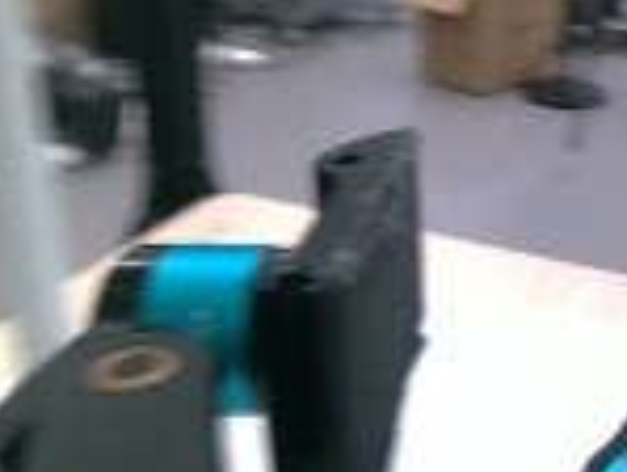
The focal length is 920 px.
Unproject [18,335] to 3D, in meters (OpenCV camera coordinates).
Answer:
(-0.095, 0.032, 0.345)

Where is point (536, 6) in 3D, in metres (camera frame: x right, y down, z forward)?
(0.728, -0.760, 2.920)

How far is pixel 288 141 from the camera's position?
260.2 centimetres

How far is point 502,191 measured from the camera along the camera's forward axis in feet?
7.50

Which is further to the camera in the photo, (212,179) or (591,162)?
(591,162)

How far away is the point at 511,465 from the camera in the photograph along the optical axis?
0.45m

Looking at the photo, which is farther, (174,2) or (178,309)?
(174,2)

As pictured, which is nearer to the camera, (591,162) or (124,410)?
(124,410)

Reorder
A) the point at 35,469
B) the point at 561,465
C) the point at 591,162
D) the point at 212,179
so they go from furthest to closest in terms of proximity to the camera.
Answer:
the point at 591,162 > the point at 212,179 > the point at 561,465 > the point at 35,469

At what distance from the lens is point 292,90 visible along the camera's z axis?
2985mm

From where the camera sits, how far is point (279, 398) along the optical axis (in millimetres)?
79

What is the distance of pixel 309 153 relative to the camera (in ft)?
8.33

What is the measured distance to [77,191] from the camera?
2312 millimetres

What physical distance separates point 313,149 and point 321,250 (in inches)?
97.91

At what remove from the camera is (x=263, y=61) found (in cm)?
325.5

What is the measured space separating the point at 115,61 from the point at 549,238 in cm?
159.7

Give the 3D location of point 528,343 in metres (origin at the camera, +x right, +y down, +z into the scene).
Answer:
(0.127, 0.065, 0.538)

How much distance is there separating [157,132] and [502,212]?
0.96 m

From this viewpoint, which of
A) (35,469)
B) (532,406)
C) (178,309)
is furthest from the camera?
(532,406)

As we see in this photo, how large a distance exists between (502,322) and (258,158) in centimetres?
197.8

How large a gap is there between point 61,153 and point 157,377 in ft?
8.08

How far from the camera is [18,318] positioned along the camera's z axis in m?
0.34
